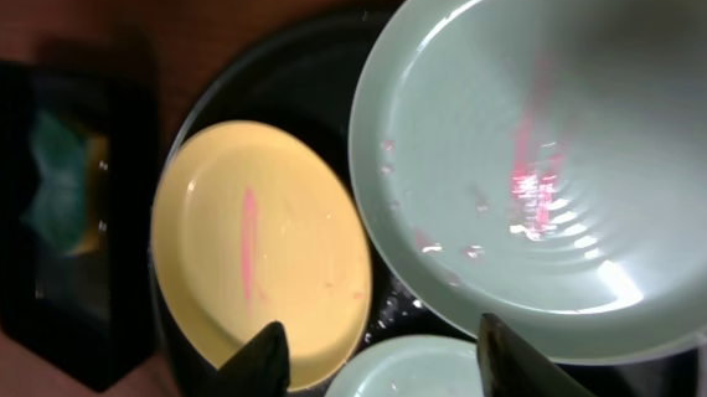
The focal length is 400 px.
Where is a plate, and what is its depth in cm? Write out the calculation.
Pixel: (261, 258)
Endpoints: (209, 127), (312, 385)
Span in the image = sqrt((312 - 209)**2 + (385 - 127)**2) = 278 px
Real span ~ 19.1 cm
Distance = focal length * real span / span in the image = 400 * 19.1 / 278 = 27.5 cm
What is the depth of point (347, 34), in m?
0.237
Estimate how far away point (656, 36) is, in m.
0.179
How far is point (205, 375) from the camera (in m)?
0.337
